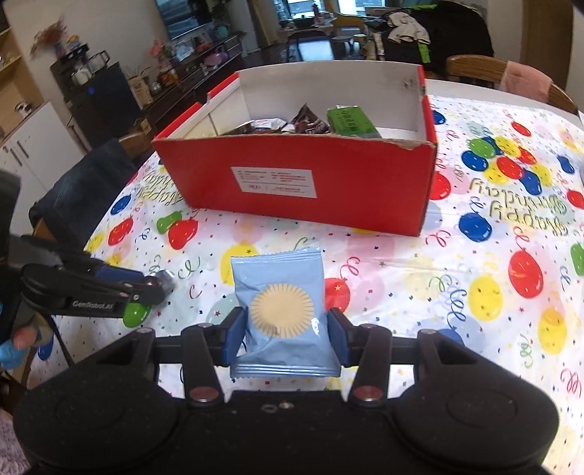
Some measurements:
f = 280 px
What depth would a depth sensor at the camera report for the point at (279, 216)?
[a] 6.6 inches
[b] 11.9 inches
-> [b]
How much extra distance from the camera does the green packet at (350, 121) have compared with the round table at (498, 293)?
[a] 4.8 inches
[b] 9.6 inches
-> [a]
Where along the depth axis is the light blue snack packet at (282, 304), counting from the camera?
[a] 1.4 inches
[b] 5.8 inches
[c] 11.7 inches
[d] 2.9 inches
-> [b]
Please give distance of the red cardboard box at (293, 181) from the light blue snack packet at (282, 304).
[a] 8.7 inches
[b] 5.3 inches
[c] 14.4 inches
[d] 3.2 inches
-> [b]
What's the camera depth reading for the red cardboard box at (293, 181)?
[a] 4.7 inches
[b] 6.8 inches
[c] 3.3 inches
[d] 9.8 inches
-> [d]
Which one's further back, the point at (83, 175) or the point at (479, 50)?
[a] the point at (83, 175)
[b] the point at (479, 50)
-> [b]
